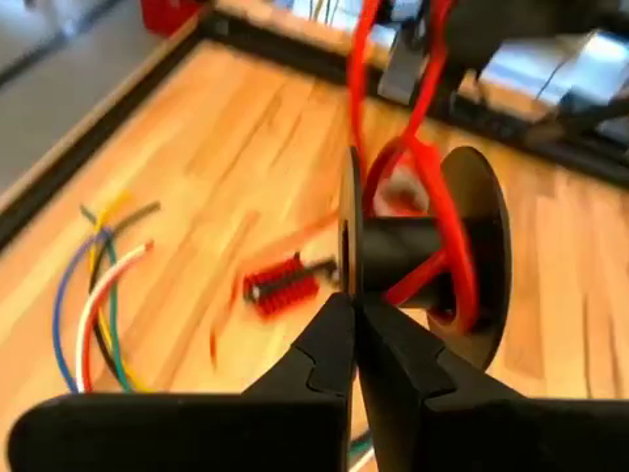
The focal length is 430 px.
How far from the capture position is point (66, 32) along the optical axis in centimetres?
193.2

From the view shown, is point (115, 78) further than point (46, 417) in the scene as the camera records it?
Yes

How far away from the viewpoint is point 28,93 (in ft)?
5.439

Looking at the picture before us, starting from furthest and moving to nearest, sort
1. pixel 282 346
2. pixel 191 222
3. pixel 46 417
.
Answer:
1. pixel 191 222
2. pixel 282 346
3. pixel 46 417

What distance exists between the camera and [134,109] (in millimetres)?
534

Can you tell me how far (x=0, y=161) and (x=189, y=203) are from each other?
1.384 metres

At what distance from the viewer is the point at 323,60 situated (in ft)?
2.168

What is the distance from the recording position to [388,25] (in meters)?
0.268

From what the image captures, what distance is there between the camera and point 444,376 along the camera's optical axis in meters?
0.062

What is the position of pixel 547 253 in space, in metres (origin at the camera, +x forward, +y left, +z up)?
(0.531, -0.290, -0.022)

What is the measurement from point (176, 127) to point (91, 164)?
113 mm

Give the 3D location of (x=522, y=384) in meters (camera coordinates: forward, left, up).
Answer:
(0.416, -0.204, -0.147)

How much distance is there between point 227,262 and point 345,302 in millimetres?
350

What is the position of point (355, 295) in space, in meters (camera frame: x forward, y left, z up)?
(0.098, -0.009, -0.014)

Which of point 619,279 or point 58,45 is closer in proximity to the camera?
point 619,279

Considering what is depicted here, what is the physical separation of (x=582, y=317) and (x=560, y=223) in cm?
14.3

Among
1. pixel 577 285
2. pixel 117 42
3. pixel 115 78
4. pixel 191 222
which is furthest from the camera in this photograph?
pixel 117 42

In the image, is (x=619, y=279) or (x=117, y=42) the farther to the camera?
(x=117, y=42)

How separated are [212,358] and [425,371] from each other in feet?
1.107

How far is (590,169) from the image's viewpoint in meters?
0.634

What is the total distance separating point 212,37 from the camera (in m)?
0.652

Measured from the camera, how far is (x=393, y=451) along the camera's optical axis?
0.071m

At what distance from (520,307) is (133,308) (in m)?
0.406
